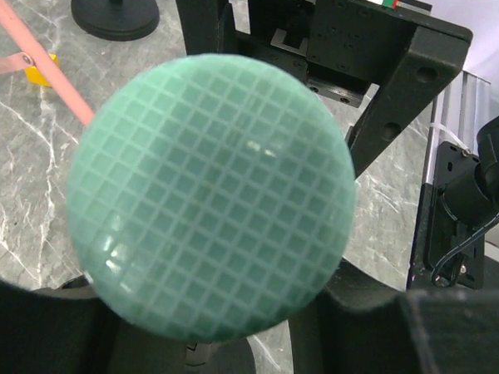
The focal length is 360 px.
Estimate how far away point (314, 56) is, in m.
0.177
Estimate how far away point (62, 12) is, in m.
0.458
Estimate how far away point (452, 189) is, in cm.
42.5
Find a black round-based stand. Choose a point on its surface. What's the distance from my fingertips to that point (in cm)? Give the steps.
Where the fingertips would meet: at (242, 219), depth ≈ 14.9 cm
Black round-based stand: at (112, 4), depth ≈ 46.5 cm
Ahead = object depth - fingertip depth = 46.5 - 14.9 = 31.6 cm
Right of the fingertips ≈ -18.3 cm
Down from the fingertips ≈ -24.2 cm
Distance = √(ahead² + right² + down²) = √(31.6² + (-18.3)² + (-24.2)²) = 43.8 cm
